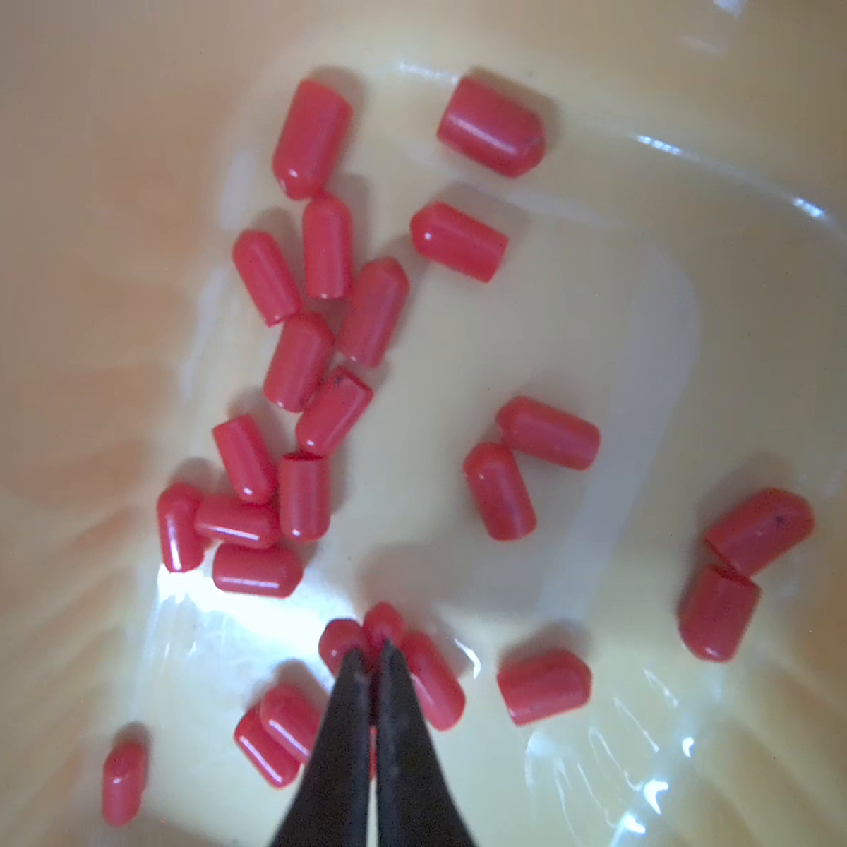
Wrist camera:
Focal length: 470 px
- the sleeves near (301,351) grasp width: 1.1 centimeters.
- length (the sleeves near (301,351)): 2.0 centimeters.
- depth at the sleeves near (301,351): 9.7 centimeters.
